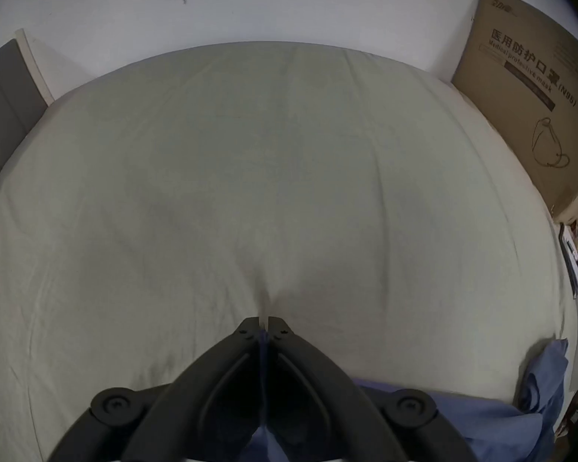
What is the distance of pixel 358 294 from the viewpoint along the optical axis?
0.129 m

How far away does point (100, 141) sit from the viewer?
0.586 feet

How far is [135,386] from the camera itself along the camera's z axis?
8.3 centimetres

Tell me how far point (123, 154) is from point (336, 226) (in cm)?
22.4

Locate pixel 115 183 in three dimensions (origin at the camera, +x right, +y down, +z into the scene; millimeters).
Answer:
(-162, -45, 149)

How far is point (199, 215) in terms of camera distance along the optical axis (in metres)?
0.143

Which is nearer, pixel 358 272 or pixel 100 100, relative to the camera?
pixel 358 272

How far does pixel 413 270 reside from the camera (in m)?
0.141

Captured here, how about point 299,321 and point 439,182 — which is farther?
point 439,182

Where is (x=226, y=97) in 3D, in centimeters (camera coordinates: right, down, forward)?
(-7.5, -17.1, 22.6)

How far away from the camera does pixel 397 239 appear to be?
5.93 inches

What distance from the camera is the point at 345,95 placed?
0.255 m

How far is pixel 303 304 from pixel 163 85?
0.377m

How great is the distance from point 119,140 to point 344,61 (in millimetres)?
448

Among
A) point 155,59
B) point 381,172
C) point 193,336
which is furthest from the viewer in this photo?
point 155,59

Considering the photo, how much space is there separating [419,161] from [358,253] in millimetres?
147

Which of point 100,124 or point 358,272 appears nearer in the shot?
point 358,272

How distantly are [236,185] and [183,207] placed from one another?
0.044 metres

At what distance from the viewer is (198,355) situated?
10.0 centimetres

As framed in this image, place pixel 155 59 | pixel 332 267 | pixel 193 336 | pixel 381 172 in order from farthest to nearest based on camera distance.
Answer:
pixel 155 59 > pixel 381 172 > pixel 332 267 > pixel 193 336

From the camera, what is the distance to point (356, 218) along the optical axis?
0.510 ft

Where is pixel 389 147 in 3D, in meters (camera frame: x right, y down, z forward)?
(0.112, -0.089, 0.205)

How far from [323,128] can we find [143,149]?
0.191m
